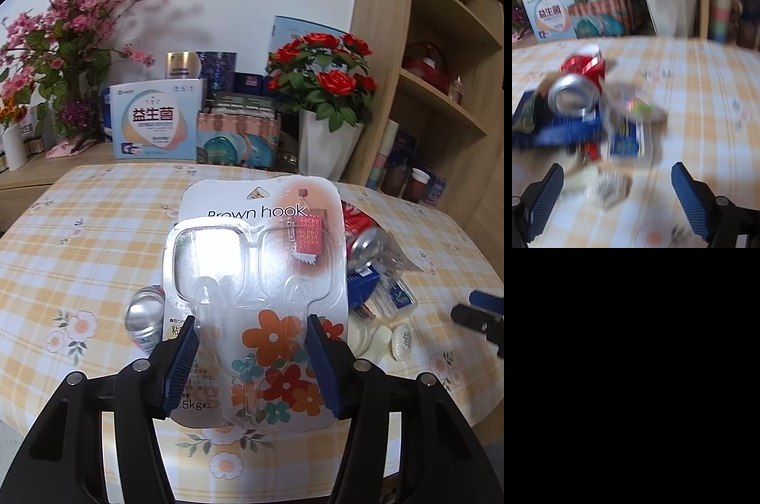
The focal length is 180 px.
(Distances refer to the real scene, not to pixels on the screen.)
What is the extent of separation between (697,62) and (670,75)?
9.1cm

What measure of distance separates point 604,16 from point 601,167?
46.9 centimetres

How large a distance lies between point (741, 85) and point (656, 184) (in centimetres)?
27.0

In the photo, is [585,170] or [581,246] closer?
[581,246]

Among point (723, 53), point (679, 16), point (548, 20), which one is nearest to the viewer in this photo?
point (723, 53)

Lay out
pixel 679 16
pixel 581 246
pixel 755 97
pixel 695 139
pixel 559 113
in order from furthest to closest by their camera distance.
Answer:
1. pixel 679 16
2. pixel 755 97
3. pixel 695 139
4. pixel 559 113
5. pixel 581 246

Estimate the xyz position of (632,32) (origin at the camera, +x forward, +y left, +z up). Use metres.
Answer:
(0.562, 0.006, 0.317)

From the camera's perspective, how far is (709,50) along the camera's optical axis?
1.371 feet

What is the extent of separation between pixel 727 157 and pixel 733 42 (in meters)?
0.48

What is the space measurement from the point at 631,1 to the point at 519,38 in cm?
73.6

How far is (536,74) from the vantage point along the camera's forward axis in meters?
0.41

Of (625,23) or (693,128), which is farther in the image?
(625,23)

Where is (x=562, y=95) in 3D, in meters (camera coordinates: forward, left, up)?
(0.198, 0.087, 0.034)

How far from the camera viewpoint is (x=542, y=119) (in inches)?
8.79

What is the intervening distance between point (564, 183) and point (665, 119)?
0.567 ft

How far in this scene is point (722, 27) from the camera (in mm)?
434

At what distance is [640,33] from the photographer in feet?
1.87

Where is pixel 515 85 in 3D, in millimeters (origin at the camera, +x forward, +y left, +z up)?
(390, 319, 104)

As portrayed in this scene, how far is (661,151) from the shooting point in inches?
9.23

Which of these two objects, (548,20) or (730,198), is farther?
(548,20)

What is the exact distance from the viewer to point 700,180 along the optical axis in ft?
0.67

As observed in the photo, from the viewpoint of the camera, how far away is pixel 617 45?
464 millimetres

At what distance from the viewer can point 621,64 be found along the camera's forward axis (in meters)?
0.39
